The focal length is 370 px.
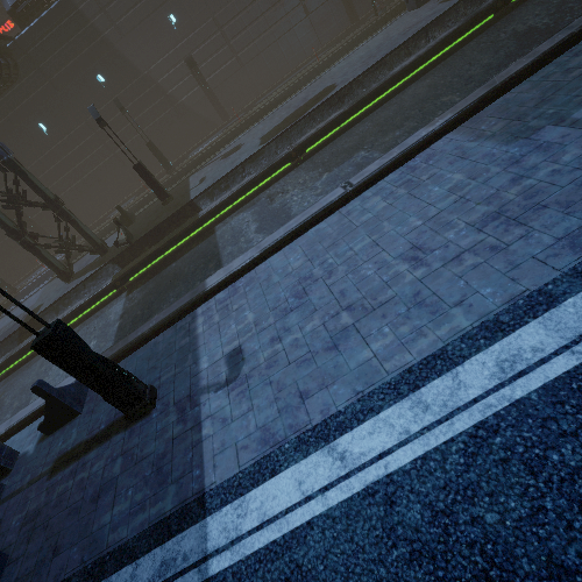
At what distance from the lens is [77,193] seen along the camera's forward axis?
97.0 feet

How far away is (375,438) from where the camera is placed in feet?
15.0

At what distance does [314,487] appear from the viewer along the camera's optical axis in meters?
4.52

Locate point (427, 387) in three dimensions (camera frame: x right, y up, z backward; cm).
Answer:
(168, -119, -469)

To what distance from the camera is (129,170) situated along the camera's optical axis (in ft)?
98.8

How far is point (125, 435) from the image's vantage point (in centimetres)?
728

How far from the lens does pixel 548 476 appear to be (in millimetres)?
3475

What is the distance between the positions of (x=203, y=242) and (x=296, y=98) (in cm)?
1084

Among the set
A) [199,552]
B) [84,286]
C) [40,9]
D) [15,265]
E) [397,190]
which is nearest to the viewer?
[199,552]

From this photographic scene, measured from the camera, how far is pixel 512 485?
356 centimetres

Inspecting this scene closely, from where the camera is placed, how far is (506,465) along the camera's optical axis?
146 inches

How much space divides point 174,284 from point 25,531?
9056 millimetres

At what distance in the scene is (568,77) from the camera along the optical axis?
310 inches

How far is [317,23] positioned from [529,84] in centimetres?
2548

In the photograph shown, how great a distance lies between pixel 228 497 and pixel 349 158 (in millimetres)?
12046

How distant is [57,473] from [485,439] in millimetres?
8199

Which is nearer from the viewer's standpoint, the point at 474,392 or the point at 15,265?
the point at 474,392

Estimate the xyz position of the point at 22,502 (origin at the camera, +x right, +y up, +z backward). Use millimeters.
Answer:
(-5663, -4450, -7551)

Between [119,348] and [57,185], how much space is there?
80.1 feet

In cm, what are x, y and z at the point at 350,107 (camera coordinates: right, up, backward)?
(247, 767, -1578)

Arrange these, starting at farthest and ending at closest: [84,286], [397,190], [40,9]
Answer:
[40,9] → [84,286] → [397,190]

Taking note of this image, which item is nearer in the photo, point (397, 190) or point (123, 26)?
point (397, 190)

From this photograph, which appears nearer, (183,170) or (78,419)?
(78,419)
